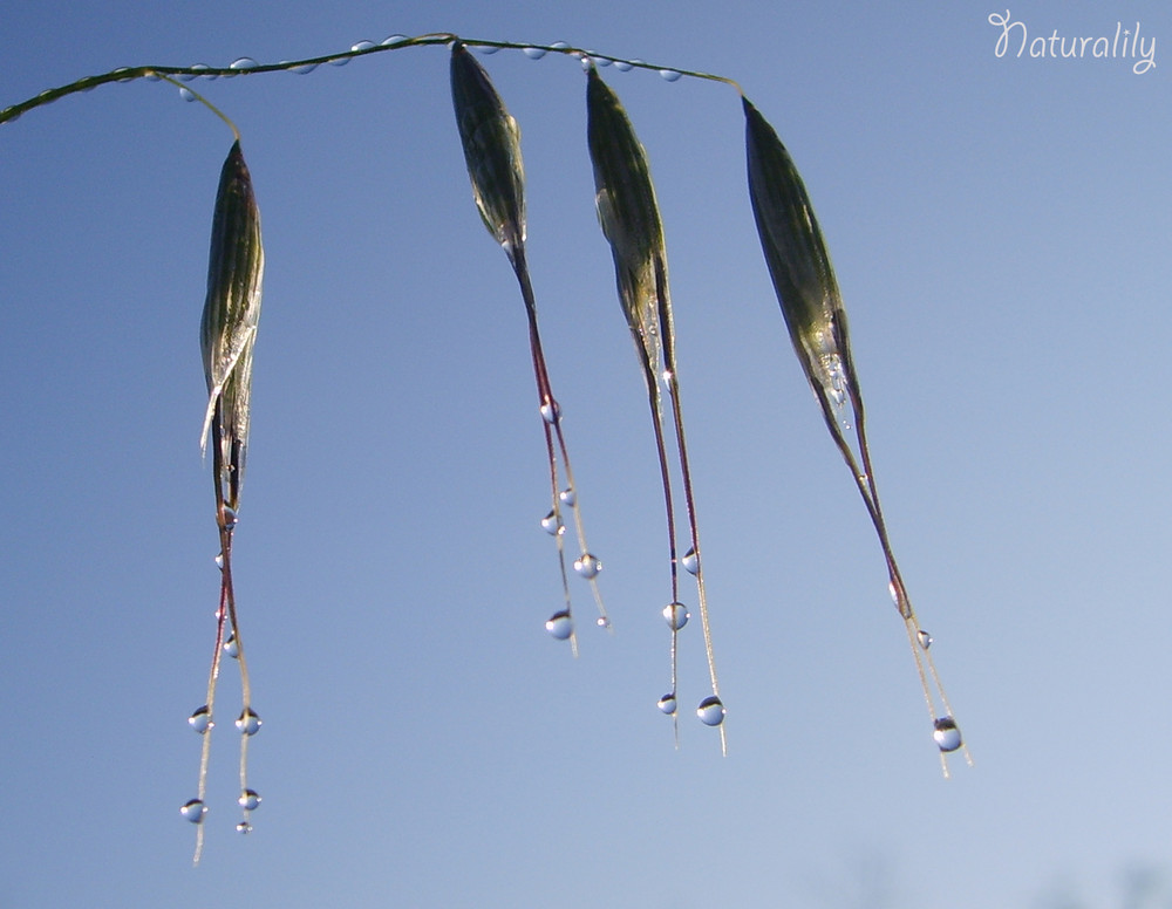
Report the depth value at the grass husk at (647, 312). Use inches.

4.4 inches

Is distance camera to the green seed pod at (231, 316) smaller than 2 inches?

no

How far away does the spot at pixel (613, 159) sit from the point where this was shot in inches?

4.7 inches

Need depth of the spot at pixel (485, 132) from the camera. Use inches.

4.6 inches

